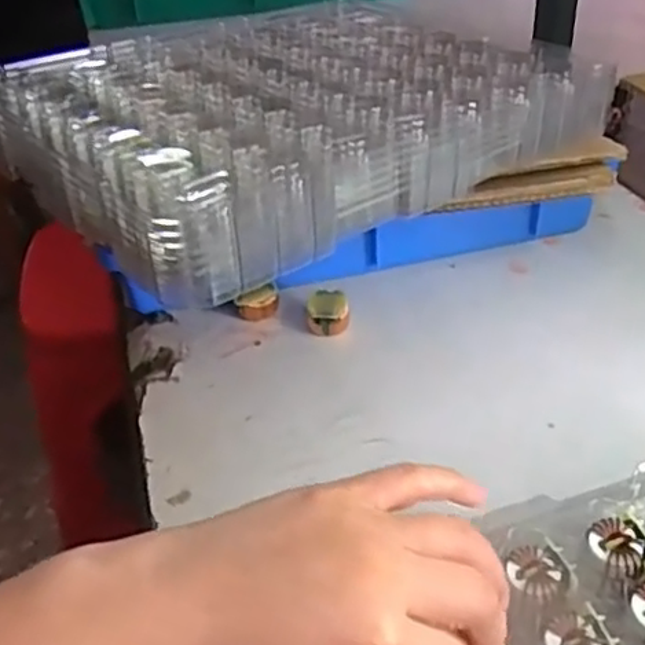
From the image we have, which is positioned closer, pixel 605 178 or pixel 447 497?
pixel 447 497

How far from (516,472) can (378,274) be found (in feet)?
0.607

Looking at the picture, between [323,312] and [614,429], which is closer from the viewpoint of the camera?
[614,429]

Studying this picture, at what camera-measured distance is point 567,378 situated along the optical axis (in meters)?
0.494

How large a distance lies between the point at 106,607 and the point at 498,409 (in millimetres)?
294

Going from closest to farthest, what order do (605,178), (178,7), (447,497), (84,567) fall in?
(84,567) < (447,497) < (605,178) < (178,7)

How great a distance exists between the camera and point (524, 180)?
503 mm

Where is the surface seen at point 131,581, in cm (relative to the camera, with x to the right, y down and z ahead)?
(-5.7, 7.7, 24.6)

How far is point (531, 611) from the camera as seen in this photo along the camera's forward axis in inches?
12.95

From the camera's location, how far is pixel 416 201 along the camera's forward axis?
0.393 meters

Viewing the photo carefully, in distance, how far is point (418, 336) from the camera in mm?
529

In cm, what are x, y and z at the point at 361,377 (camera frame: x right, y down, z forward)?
(2.5, 3.5, 50.5)

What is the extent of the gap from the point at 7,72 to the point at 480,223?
0.331 m

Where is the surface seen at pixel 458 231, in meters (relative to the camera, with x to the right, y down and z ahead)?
(0.099, -0.066, 0.574)

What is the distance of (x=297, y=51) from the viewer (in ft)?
1.709

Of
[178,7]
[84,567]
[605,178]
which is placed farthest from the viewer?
[178,7]

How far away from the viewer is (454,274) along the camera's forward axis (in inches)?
22.48

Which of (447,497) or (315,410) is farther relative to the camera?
(315,410)

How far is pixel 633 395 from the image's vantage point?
47.7 centimetres

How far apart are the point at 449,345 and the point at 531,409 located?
7.2 cm

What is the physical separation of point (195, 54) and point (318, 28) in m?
0.097

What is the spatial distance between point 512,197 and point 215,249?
0.801 feet

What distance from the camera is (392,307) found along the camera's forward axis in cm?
54.7
